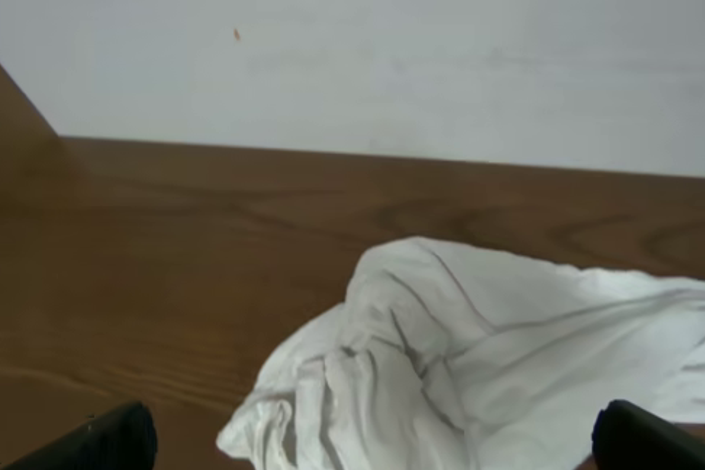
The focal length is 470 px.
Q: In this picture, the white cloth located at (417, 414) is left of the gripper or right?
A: Compared with the jaws, the white cloth located at (417, 414) is off to the right.
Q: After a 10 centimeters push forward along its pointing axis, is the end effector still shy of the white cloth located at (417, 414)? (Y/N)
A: Y
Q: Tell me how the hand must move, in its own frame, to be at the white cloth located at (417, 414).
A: The fingertips will meet the white cloth located at (417, 414) after a gripper-frame move of 3.6 centimeters to the right, 22.6 centimeters down and 23.8 centimeters forward.
